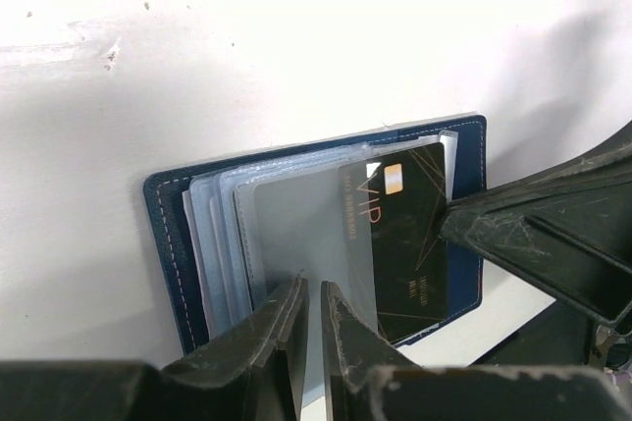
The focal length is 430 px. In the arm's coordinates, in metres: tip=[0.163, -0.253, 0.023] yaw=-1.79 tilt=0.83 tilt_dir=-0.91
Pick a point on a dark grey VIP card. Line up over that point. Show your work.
Dark grey VIP card: at (393, 184)
Spot straight below the gripper: (299, 280)
Error right in the image ≈ 0.043 m
Error up in the image ≈ 0.032 m
Image right, in the arm's axes = (cos(yaw), sin(yaw)) = (cos(-1.79), sin(-1.79)) = (-0.217, -0.976)
Image up, in the arm's axes = (-sin(yaw), cos(yaw)) = (0.976, -0.217)
Move = error right × image right + error up × image up = 0.043 × (-0.217, -0.976) + 0.032 × (0.976, -0.217) = (0.022, -0.049) m
Target = tip + move = (0.163, -0.253) + (0.022, -0.049) = (0.185, -0.302) m
Length of the move = √(0.022² + (-0.049)²) = 0.054 m
Already lined up (within 0.02 m)? 0.054 ≥ 0.02, so no
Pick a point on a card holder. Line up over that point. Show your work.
Card holder: at (167, 184)
Spot straight below the gripper: (299, 280)
Error right in the image ≈ -0.041 m
Error up in the image ≈ 0.038 m
Image right, in the arm's axes = (cos(yaw), sin(yaw)) = (cos(-1.79), sin(-1.79)) = (-0.217, -0.976)
Image up, in the arm's axes = (-sin(yaw), cos(yaw)) = (0.976, -0.217)
Move = error right × image right + error up × image up = -0.041 × (-0.217, -0.976) + 0.038 × (0.976, -0.217) = (0.046, 0.032) m
Target = tip + move = (0.163, -0.253) + (0.046, 0.032) = (0.209, -0.221) m
Length of the move = √(0.046² + 0.032²) = 0.056 m
Already lined up (within 0.02 m)? 0.056 ≥ 0.02, so no
